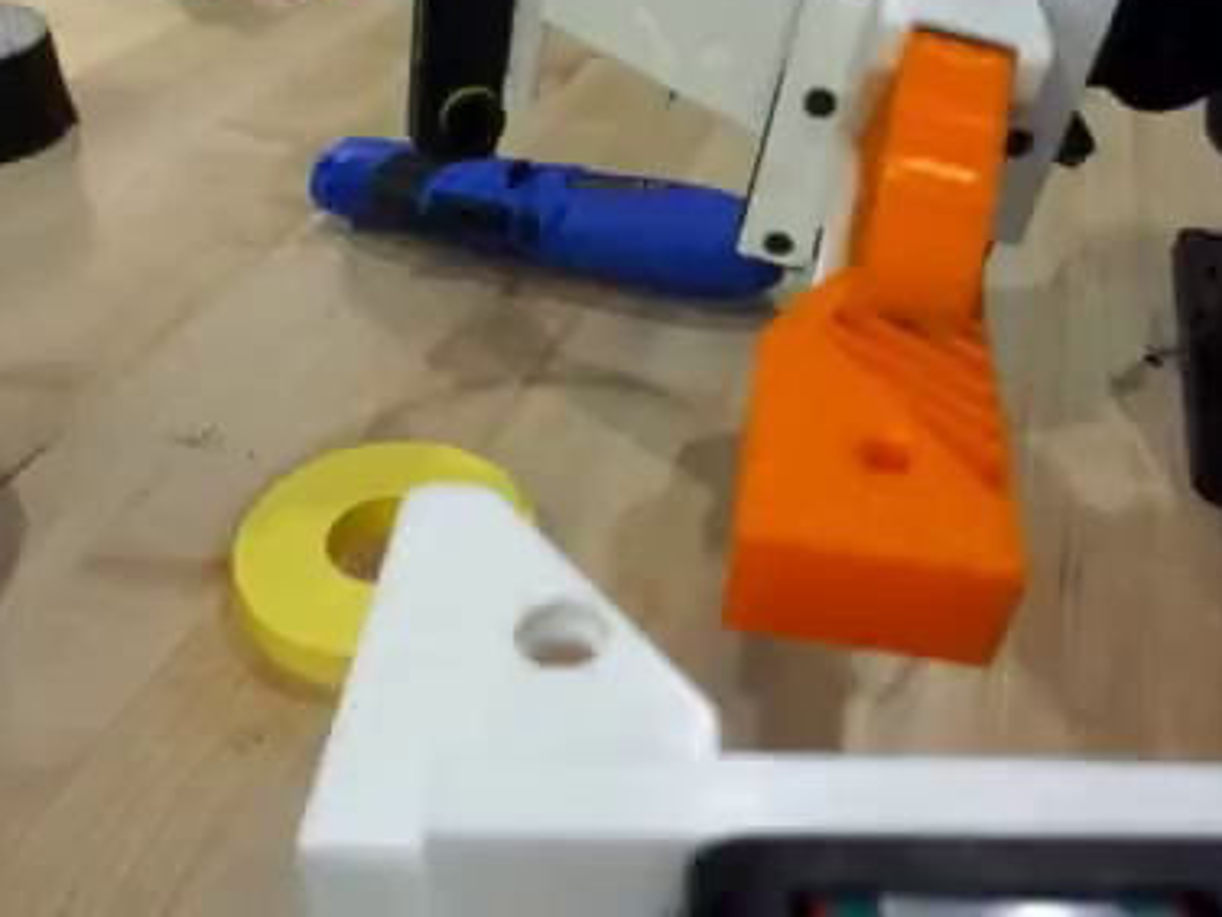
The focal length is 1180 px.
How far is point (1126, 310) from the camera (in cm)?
52.6
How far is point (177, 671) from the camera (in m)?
0.33
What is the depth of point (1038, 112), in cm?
28.5
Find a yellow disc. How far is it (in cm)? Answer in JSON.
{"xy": [320, 521], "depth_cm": 35.9}
